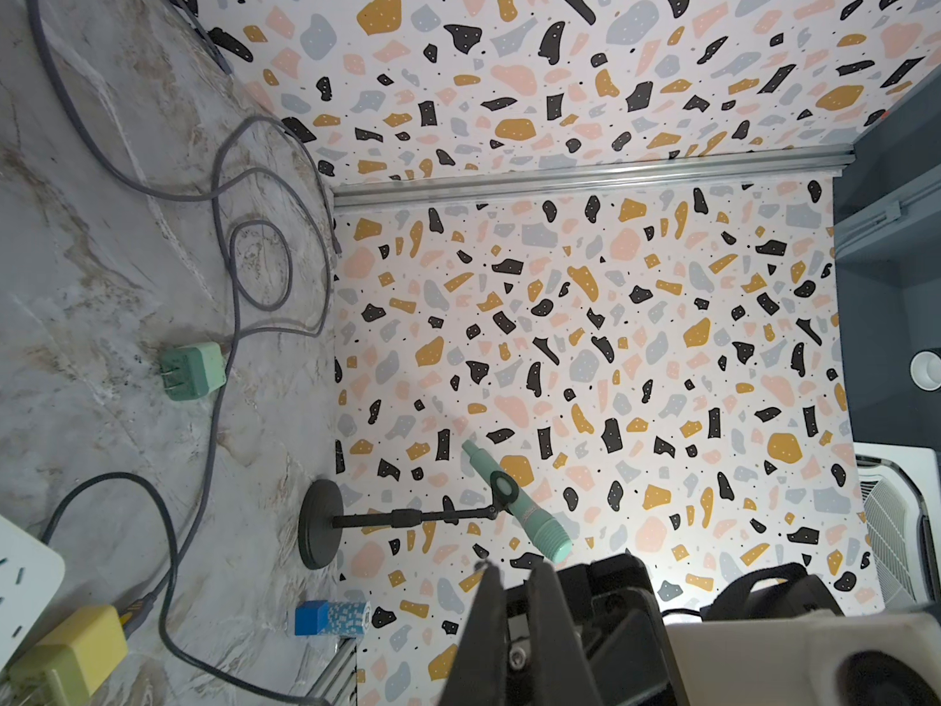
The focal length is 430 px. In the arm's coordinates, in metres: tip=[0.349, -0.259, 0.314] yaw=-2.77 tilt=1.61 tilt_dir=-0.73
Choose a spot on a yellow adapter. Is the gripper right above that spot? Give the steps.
Yellow adapter: pixel (71, 648)
Going straight down, the gripper lands: left of the image
Error right in the image ≈ 0.095 m
Error up in the image ≈ 0.164 m
Image right, in the arm's axes = (cos(yaw), sin(yaw)) = (cos(-2.77), sin(-2.77)) = (-0.932, -0.363)
Image up, in the arm's axes = (-sin(yaw), cos(yaw)) = (0.363, -0.932)
Move = error right × image right + error up × image up = 0.095 × (-0.932, -0.363) + 0.164 × (0.363, -0.932) = (-0.029, -0.187) m
New position = tip + move = (0.349, -0.259) + (-0.029, -0.187) = (0.320, -0.446) m
Distance to move = √((-0.029)² + (-0.187)²) = 0.189 m
Lined up (within 0.02 m)? 0.189 ≥ 0.02, so no
